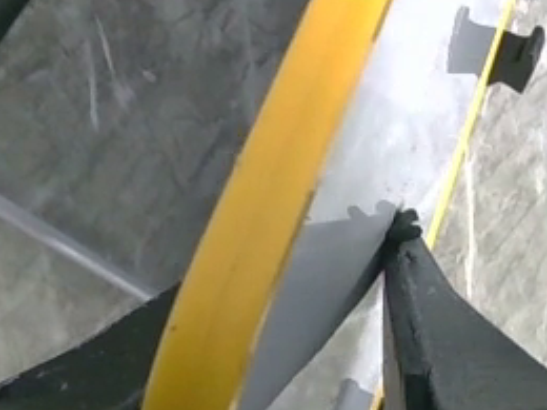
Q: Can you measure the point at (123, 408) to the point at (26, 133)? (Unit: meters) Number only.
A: 0.162
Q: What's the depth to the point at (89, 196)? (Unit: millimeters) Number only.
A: 235
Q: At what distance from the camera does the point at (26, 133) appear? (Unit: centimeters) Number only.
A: 22.2
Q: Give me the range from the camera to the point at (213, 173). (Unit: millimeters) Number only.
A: 259
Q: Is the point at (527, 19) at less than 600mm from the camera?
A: yes
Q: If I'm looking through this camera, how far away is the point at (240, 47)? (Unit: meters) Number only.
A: 0.259
